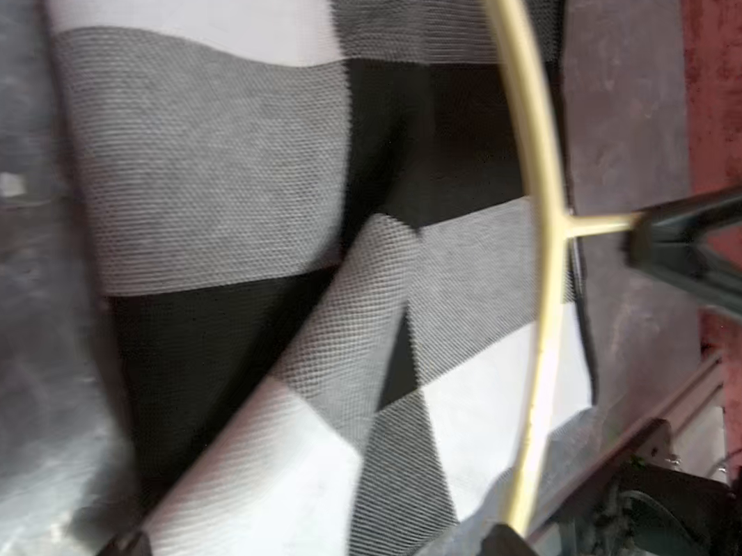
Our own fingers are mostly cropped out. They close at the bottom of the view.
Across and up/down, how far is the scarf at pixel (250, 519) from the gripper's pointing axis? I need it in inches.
left by 0.8 inches, down by 1.5 inches
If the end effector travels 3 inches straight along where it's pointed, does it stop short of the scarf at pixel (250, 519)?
no
